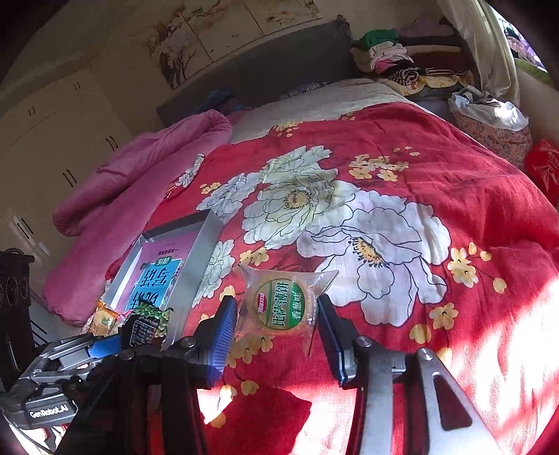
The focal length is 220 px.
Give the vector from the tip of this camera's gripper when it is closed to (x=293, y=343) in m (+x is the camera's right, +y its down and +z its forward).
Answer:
(0.012, 0.042, 0.028)

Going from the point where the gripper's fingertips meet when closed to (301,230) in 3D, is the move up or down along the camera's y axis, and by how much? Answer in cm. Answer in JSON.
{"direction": "up", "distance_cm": 5.2}

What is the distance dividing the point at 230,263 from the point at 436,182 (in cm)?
26.2

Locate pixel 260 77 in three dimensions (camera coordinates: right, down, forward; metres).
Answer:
(-0.154, -1.537, 1.531)

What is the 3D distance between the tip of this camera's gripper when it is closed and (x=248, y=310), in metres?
0.03

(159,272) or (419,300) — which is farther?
(159,272)

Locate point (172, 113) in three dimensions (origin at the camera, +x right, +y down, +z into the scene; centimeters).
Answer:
(-119.1, -148.1, 188.7)

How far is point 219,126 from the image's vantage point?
2.858ft

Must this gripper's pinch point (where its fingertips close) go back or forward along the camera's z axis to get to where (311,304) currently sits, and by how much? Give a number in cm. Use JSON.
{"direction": "back", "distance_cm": 2.6}

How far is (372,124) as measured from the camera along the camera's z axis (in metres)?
0.39

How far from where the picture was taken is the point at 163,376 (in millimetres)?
56

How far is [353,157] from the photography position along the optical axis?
1.030 ft

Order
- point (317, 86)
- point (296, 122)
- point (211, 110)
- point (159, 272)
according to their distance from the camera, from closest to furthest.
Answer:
point (159, 272) → point (296, 122) → point (211, 110) → point (317, 86)

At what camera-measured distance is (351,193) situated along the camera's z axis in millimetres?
229

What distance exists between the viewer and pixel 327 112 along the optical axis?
629mm

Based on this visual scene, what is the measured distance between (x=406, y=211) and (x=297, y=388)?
0.18 metres

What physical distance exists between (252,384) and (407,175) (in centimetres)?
28.4

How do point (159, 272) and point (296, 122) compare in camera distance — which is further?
point (296, 122)

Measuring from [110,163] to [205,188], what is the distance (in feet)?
2.06

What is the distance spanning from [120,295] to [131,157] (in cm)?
67.1

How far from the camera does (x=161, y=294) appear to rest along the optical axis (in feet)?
0.92

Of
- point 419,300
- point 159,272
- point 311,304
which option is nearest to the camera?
point 311,304

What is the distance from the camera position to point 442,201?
0.15 meters

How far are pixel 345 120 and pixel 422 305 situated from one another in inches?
20.33

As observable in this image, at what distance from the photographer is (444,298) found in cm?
12.5

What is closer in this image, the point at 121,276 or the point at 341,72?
the point at 121,276

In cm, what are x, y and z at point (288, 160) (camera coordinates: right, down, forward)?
(2.2, -16.7, 40.4)
